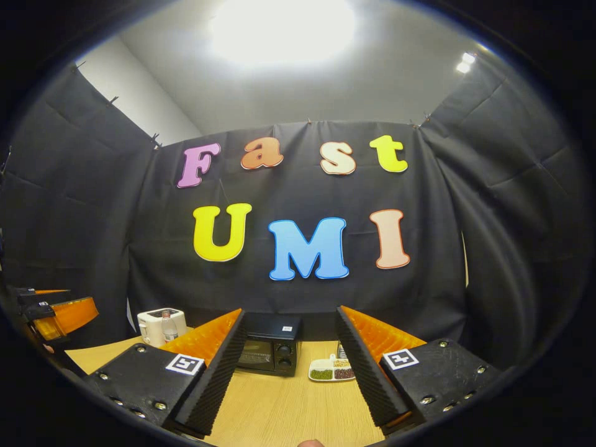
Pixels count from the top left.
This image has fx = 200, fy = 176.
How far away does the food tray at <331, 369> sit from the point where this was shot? 48.5 cm
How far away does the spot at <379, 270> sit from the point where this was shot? 81.4 cm
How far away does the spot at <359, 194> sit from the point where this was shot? 97.2 cm
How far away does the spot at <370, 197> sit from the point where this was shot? 96.1 cm
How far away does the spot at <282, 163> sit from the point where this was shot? 110.1 cm
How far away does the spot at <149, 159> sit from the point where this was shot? 101.0 cm
